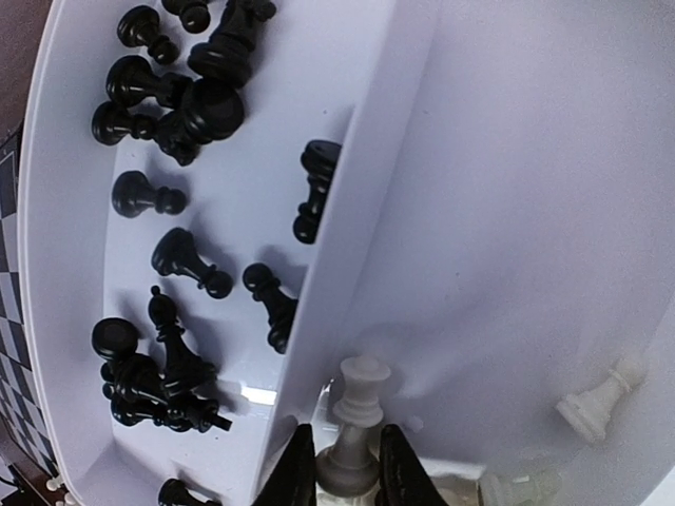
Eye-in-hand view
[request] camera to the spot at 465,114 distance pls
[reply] 73 mm, roughly.
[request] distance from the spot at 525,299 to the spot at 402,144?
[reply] I'd say 46 mm.
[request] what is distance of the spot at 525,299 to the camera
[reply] 75 mm from the camera.
